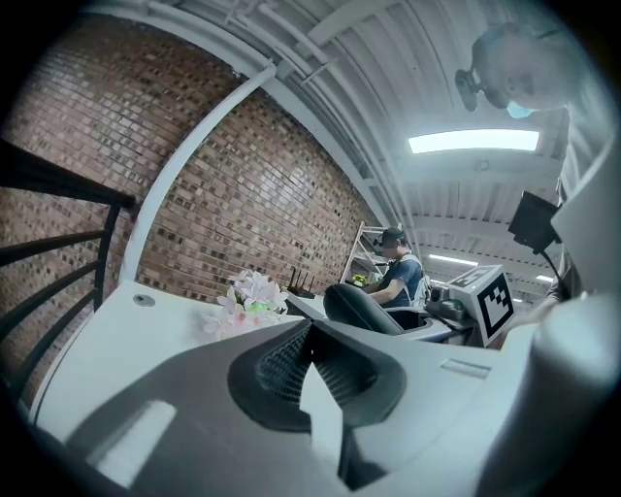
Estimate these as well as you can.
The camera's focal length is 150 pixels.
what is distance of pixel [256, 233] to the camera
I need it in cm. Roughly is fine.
Around 118 cm.
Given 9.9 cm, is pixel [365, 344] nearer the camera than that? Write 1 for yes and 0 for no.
1
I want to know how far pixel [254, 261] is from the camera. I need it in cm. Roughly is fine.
120 cm, roughly.
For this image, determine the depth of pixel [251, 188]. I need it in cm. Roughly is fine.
Somewhere near 109 cm.
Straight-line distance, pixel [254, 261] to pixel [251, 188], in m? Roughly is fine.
Around 0.61 m, point to point.
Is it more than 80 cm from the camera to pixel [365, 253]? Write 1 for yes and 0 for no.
1
